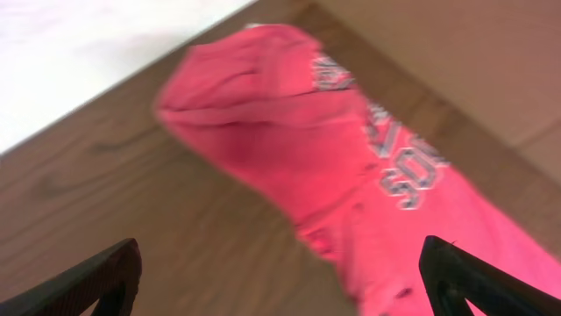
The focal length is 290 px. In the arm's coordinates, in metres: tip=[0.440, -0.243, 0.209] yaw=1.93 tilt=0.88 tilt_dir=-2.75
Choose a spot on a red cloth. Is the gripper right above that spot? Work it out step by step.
Red cloth: at (264, 105)
Where the gripper would land: (286, 283)
Offset right in the image ~ -0.025 m
Offset up in the image ~ 0.200 m
Image right, in the arm's axes = (cos(yaw), sin(yaw)) = (cos(1.93), sin(1.93)) = (-0.352, 0.936)
Image up, in the arm's axes = (-sin(yaw), cos(yaw)) = (-0.936, -0.352)
Move = offset right * image right + offset up * image up = -0.025 * (-0.352, 0.936) + 0.200 * (-0.936, -0.352) = (-0.178, -0.094) m
New position = tip + move = (0.440, -0.243) + (-0.178, -0.094) = (0.262, -0.337) m
Length of the move = sqrt((-0.178)**2 + (-0.094)**2) = 0.201 m
Lined up (within 0.02 m)? 0.201 >= 0.02, so no
